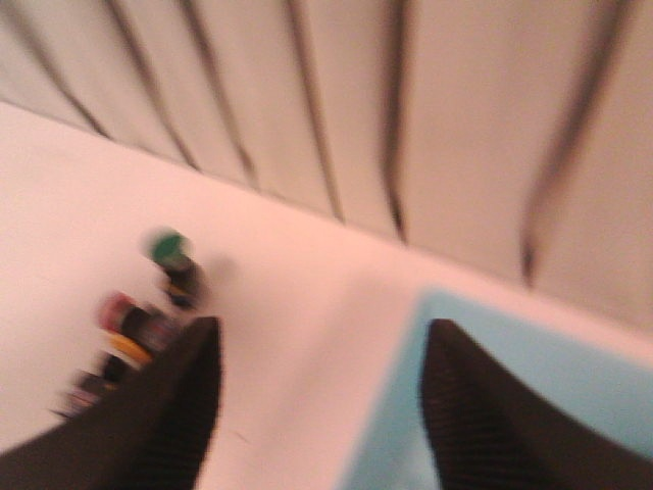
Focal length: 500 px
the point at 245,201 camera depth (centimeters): 60.8
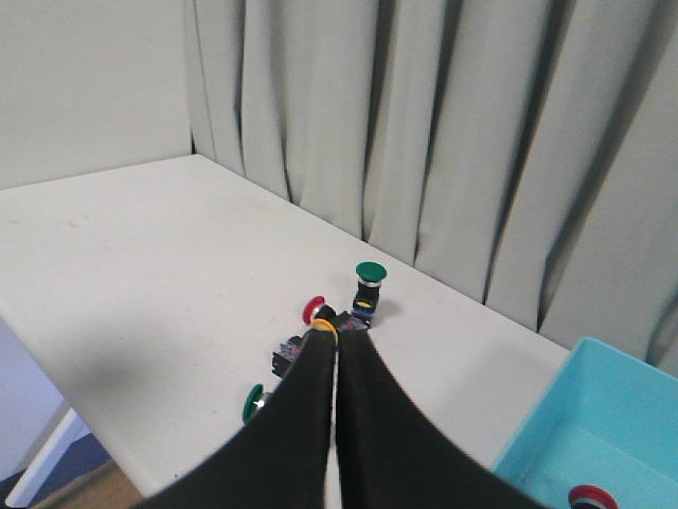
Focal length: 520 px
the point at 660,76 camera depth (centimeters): 48.7
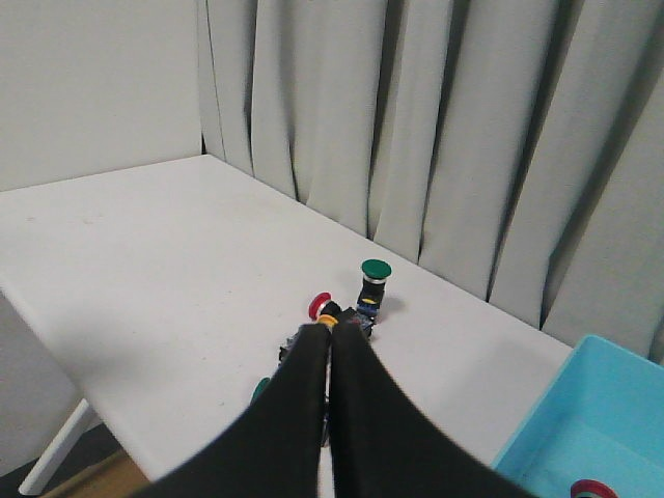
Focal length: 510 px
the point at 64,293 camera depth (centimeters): 63.3
